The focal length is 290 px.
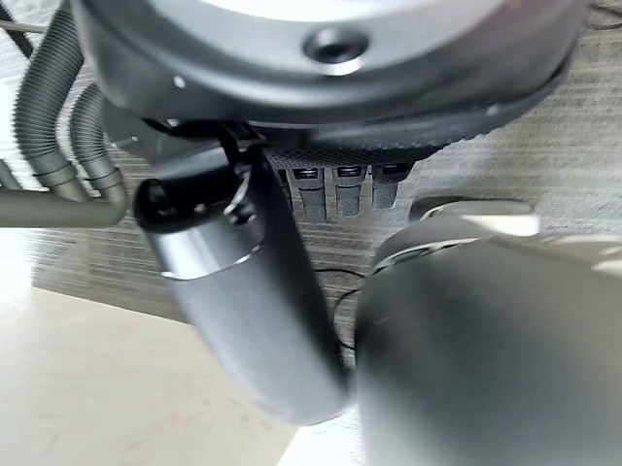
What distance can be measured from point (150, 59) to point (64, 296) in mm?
1091

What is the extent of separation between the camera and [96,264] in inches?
33.08

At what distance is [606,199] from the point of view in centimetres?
46.2

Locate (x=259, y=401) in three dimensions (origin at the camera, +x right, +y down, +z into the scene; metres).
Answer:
(-0.016, 0.050, 0.092)

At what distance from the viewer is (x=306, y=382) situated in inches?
3.64

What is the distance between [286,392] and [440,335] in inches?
2.22

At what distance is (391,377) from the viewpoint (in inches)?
4.06

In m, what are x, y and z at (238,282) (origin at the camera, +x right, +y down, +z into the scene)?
(-0.017, 0.009, 0.070)

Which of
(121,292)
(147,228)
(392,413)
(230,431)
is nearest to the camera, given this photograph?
(147,228)

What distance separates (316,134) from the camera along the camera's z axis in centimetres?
6.7

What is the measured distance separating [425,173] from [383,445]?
0.522 m

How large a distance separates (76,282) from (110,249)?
182 millimetres

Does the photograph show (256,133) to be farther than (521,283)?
No

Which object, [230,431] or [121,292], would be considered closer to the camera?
[230,431]

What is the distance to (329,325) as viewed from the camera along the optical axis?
0.308 feet

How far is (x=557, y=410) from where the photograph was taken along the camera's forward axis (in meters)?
0.110

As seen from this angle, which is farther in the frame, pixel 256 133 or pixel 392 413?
pixel 392 413

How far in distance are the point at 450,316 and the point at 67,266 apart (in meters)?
1.101

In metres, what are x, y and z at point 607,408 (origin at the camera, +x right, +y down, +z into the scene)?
(0.109, 0.060, 0.105)

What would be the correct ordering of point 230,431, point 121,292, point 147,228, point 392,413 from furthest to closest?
point 121,292, point 230,431, point 392,413, point 147,228

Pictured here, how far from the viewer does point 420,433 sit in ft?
0.290

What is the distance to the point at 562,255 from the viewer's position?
127 mm

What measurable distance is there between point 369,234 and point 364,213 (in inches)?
1.72
